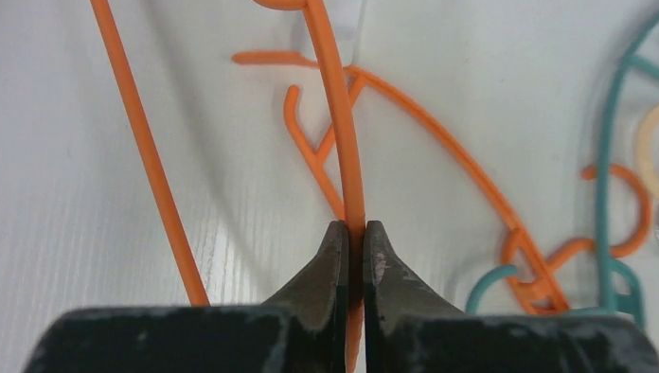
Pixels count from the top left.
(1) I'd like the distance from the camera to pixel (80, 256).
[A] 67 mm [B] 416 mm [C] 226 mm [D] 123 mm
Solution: [C]
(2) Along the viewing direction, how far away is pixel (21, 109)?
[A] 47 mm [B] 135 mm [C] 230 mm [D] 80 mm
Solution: [C]
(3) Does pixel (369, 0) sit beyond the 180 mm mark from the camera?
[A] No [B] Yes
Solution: [B]
